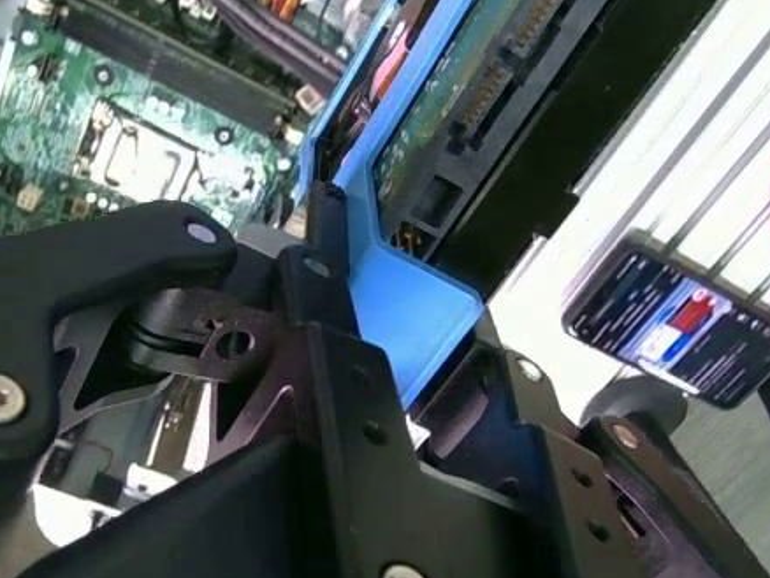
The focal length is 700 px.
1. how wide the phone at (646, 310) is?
Somewhere near 0.080 metres.
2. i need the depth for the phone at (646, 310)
About 0.475 metres.
